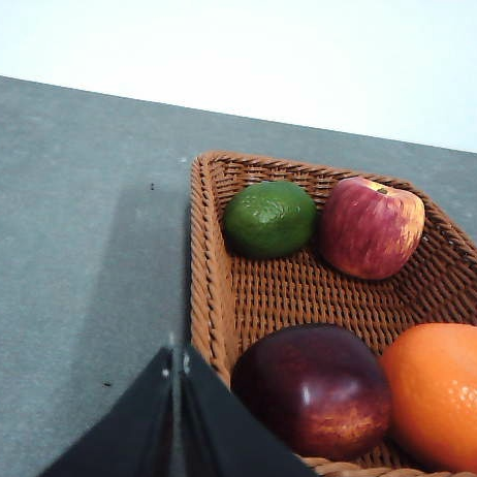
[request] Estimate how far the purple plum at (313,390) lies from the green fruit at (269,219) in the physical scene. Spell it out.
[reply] Sixteen centimetres.
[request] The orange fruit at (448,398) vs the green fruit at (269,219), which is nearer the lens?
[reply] The orange fruit.
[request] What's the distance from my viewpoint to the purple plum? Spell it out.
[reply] Nineteen centimetres.
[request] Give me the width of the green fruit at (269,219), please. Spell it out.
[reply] Seven centimetres.
